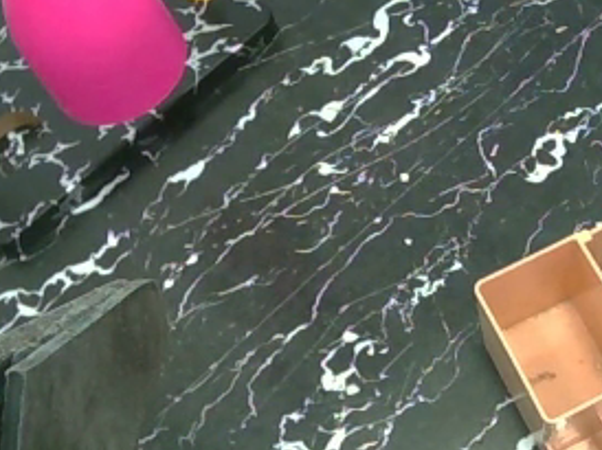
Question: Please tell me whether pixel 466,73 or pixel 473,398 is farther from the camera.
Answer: Pixel 466,73

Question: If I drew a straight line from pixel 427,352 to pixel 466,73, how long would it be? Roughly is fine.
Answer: 8in

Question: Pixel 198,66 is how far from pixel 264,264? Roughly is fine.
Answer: 6in

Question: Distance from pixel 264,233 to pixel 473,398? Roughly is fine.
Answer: 7in

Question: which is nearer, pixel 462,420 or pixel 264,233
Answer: Pixel 462,420

